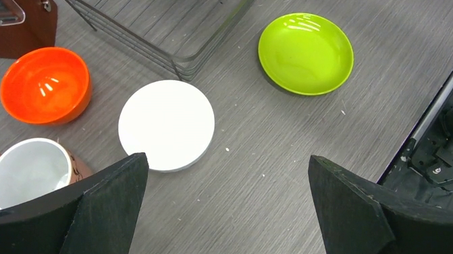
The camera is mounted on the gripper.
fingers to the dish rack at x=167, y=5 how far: Approximately 42.8 cm.
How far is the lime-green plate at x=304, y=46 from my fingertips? Approximately 38.0 cm.
